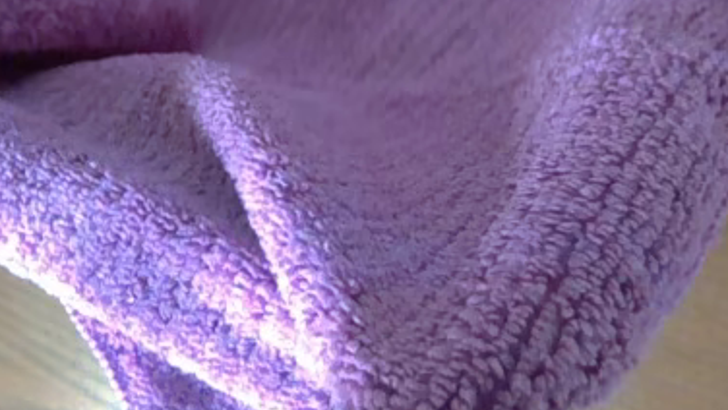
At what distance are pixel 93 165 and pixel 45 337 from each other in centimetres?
20.0

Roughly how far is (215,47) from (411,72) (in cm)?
8.0

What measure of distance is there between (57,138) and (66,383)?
203 millimetres

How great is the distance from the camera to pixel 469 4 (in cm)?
22.4

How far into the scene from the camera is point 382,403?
0.074m

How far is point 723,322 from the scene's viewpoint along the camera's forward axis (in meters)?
0.222

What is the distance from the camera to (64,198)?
15.0 centimetres

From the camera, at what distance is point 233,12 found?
24.8cm

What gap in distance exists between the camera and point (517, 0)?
21.8 centimetres

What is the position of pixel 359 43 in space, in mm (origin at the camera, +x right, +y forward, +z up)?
(-2, 234, 61)

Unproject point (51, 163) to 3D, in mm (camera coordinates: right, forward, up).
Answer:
(-76, 154, 10)

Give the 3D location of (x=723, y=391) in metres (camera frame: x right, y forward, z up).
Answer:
(0.131, 0.226, -0.068)

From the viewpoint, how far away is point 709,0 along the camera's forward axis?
144 millimetres

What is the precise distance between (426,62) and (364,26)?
30mm

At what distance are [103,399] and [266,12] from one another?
0.203m

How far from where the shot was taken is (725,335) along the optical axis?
0.730 feet

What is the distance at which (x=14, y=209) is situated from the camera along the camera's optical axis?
0.153 m
